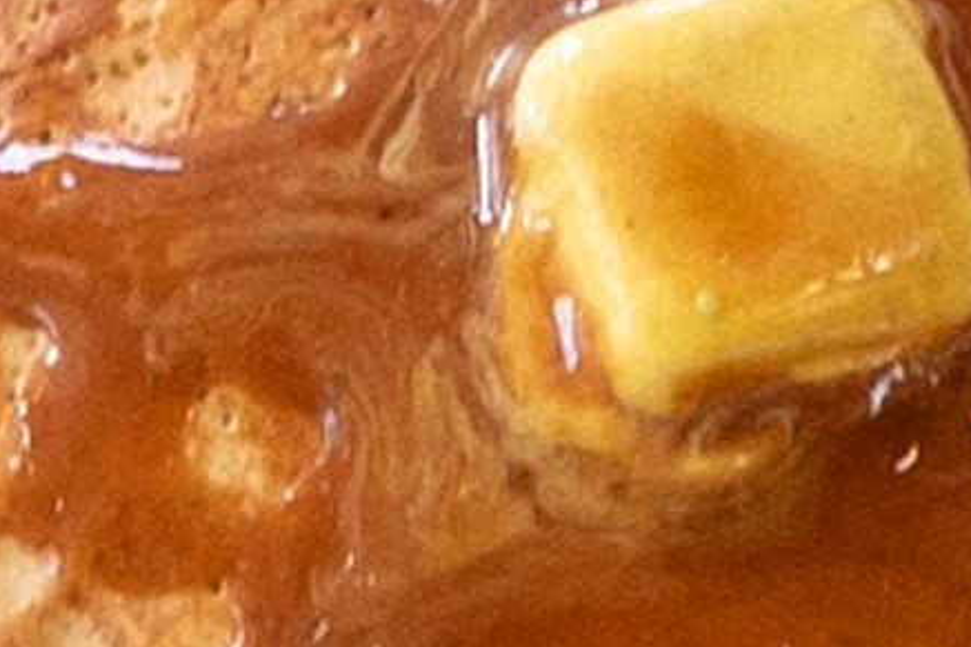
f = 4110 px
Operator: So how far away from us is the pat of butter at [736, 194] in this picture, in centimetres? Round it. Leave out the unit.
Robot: 24
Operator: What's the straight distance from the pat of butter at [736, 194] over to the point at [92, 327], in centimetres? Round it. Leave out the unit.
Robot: 4
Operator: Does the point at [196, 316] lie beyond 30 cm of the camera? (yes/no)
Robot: no
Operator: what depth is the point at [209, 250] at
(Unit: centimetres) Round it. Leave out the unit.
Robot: 25
